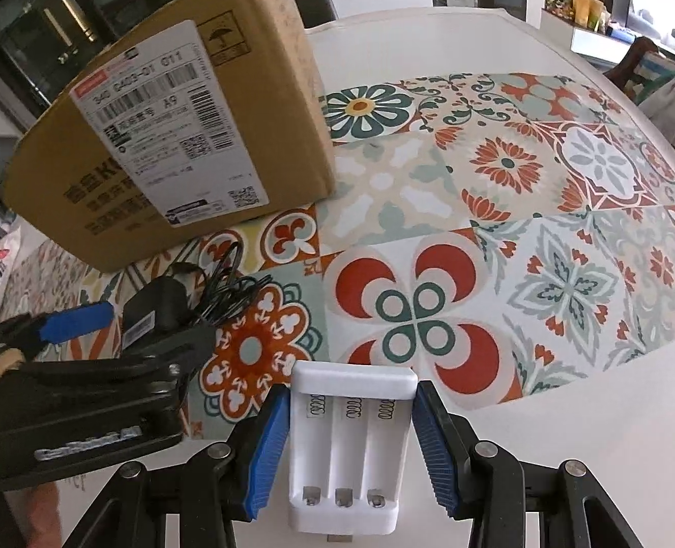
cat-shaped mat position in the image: no cat-shaped mat in this image
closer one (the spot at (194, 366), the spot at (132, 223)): the spot at (194, 366)
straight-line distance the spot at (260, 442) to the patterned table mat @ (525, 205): 7.6 inches
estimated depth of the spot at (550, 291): 5.6 inches
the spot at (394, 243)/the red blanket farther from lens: no red blanket visible
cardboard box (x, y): (264, 82)
